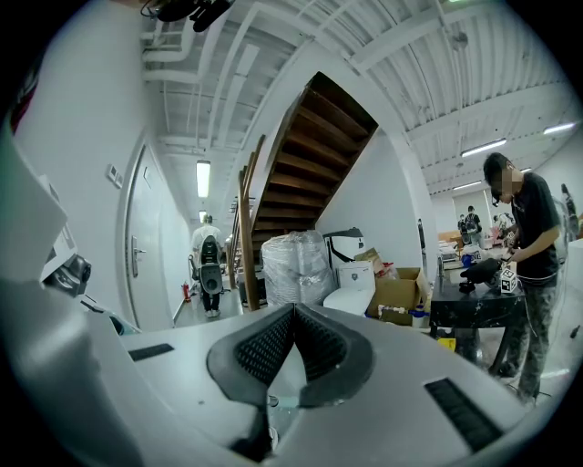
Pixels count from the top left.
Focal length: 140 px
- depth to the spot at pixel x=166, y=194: 207.8 centimeters
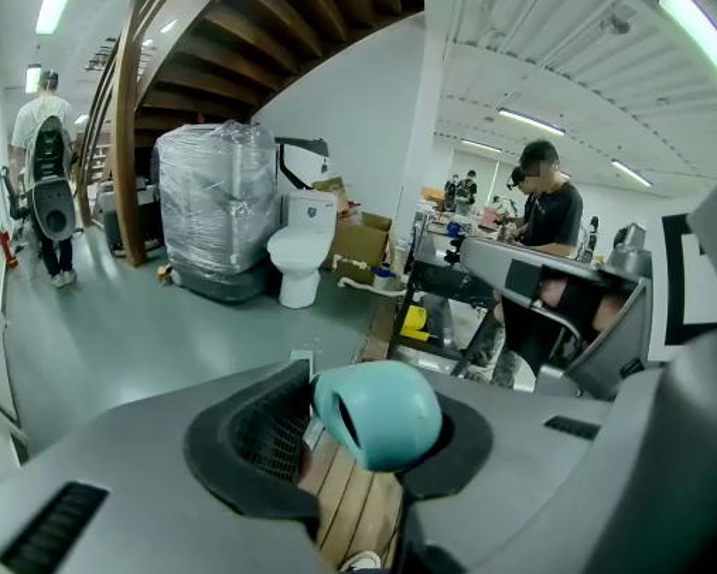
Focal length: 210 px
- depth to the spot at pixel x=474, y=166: 596.9 centimeters
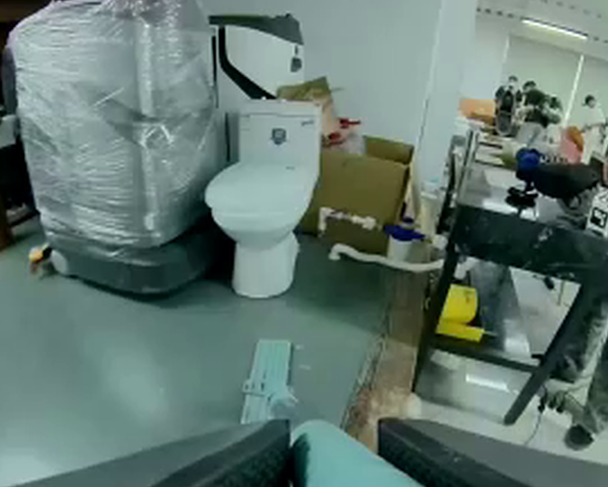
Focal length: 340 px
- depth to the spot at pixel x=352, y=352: 121.7 centimeters
